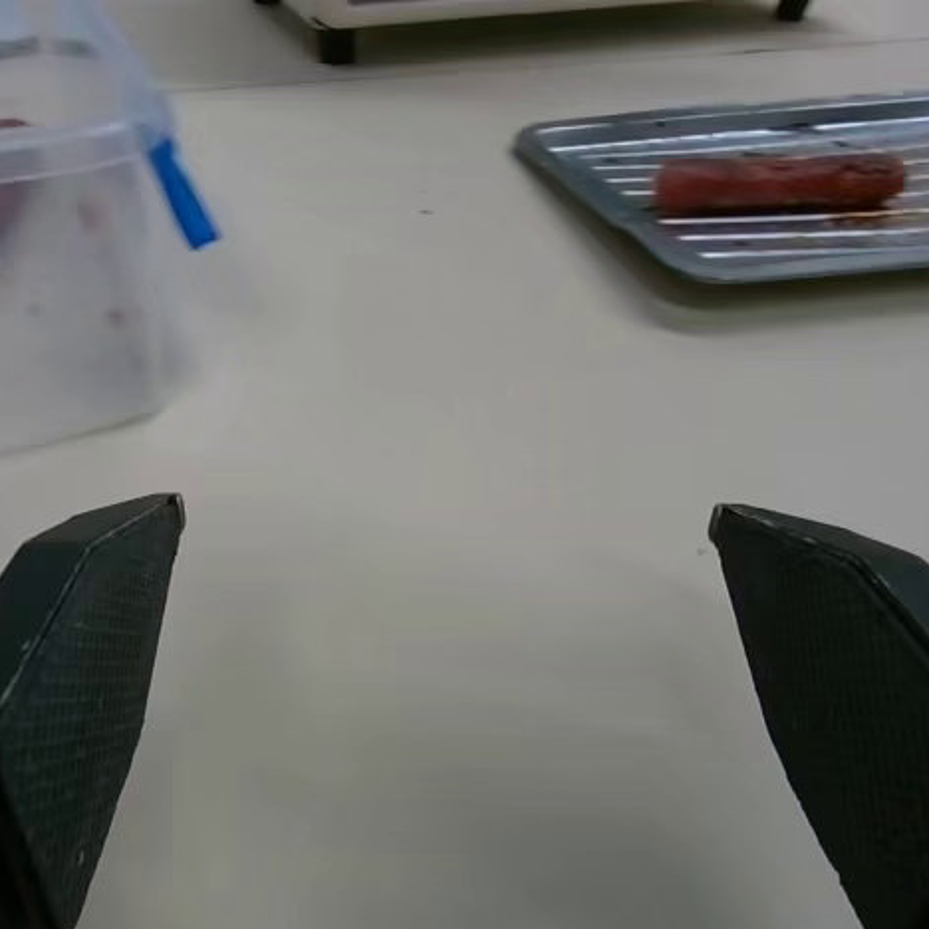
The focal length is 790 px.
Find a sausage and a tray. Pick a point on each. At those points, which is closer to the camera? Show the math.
Sausage: pixel (781, 183), depth ≈ 25.4 cm
Tray: pixel (594, 159), depth ≈ 29.5 cm
Comparison: 25.4 < 29.5
Answer: sausage
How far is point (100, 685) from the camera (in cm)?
7.3
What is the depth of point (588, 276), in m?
0.23
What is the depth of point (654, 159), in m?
0.29
